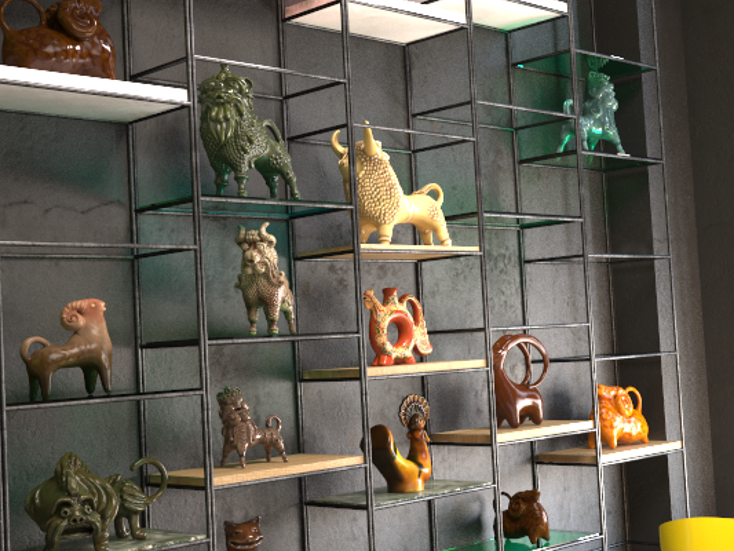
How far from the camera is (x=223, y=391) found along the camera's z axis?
306 cm

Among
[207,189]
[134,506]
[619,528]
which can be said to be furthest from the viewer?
[619,528]

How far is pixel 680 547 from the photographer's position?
2930 millimetres

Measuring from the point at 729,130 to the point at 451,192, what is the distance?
1.22 m

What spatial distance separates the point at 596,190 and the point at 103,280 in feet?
6.78

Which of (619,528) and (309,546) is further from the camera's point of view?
(619,528)

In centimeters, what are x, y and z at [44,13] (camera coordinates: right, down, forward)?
(-72, -59, 277)

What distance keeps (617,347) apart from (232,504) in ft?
5.87

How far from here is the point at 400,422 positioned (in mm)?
3634

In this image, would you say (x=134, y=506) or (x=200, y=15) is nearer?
(x=134, y=506)

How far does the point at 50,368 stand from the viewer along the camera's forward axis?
2685mm

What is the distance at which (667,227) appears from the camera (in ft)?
13.9

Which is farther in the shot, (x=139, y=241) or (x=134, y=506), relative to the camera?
(x=139, y=241)

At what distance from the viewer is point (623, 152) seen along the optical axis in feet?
13.8

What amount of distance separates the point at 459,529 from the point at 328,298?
2.87ft

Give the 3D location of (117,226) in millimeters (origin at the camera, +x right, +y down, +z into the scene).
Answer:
(-609, -120, 3033)

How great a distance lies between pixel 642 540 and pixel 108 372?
92.1 inches

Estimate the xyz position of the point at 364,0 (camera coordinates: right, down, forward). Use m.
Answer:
(-0.01, -0.74, 3.30)

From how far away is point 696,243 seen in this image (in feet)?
14.8

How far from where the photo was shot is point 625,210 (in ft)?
14.4

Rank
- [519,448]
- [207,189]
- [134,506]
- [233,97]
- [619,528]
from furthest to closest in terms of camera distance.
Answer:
1. [619,528]
2. [519,448]
3. [207,189]
4. [233,97]
5. [134,506]

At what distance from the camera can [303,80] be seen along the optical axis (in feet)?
11.4

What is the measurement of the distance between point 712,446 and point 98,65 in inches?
108
